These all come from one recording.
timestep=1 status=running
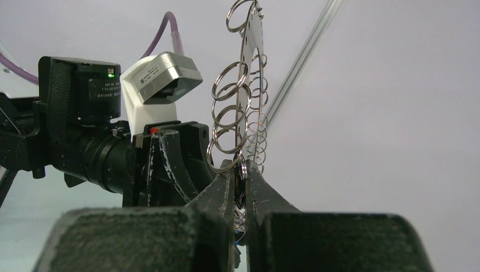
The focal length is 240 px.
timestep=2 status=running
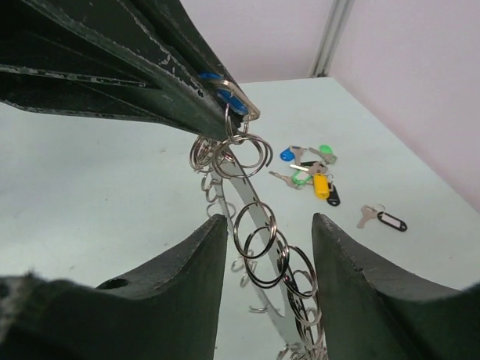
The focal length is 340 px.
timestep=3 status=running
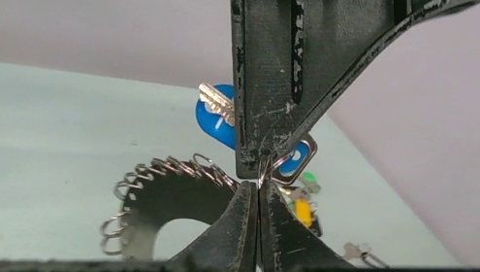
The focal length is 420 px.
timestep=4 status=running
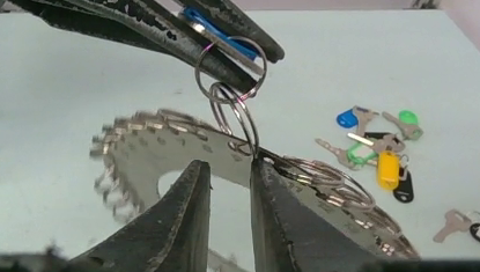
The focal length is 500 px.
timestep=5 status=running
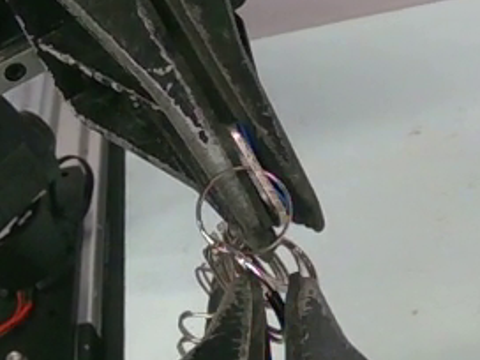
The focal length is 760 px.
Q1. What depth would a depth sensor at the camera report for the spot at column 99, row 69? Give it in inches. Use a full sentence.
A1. Looking through the camera, the spot at column 99, row 69 is about 7.0 inches away.

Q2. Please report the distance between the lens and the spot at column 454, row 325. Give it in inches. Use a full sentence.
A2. The camera sees the spot at column 454, row 325 at a depth of 18.8 inches.

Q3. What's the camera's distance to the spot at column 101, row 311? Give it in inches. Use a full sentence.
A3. The spot at column 101, row 311 appears at a camera distance of 21.4 inches.

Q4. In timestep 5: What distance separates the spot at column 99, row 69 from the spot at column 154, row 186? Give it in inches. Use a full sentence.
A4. Measured in 3D, the distance from the spot at column 99, row 69 to the spot at column 154, row 186 is 17.5 inches.

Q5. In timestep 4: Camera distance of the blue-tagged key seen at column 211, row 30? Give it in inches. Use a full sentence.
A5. The z-distance from the camera to the blue-tagged key seen at column 211, row 30 is 4.8 inches.

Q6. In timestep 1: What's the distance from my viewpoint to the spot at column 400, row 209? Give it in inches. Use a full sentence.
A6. The estimated depth of the spot at column 400, row 209 from the camera is 21.0 inches.

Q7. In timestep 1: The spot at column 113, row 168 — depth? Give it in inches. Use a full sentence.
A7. The spot at column 113, row 168 appears at a camera distance of 8.4 inches.

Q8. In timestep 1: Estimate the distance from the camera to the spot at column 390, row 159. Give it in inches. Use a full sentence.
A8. The spot at column 390, row 159 is at a depth of 22.3 inches.

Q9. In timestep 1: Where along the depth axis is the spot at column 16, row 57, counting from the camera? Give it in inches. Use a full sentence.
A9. The camera is separated from the spot at column 16, row 57 by 22.6 inches.

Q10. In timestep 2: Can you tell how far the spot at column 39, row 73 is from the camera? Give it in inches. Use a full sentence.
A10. Measured from the camera, the spot at column 39, row 73 is 4.0 inches away.

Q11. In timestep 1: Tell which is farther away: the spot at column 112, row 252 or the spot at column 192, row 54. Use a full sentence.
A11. Of the spot at column 112, row 252 and the spot at column 192, row 54, the one with the larger depth is the spot at column 192, row 54.

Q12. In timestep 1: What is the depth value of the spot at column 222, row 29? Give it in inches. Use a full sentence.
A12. Relative to the camera, the spot at column 222, row 29 sits at a depth of 28.1 inches.

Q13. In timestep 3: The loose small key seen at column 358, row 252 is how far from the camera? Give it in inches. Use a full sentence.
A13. The camera sees the loose small key seen at column 358, row 252 at a depth of 22.4 inches.

